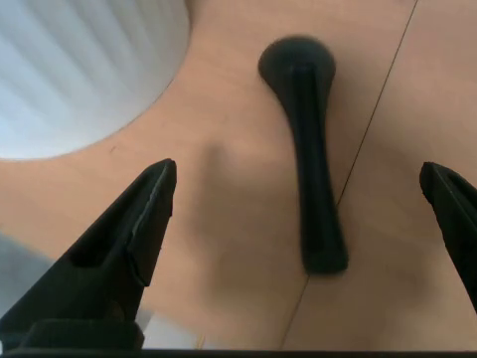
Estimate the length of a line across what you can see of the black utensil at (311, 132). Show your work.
True span ≈ 14.4 cm
Endpoints: (290, 37), (343, 271)
Span in the image = √((343 − 290)² + (271 − 37)²) = 240 px
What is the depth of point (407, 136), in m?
0.21
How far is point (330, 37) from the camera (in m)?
0.24
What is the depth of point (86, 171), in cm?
19.5
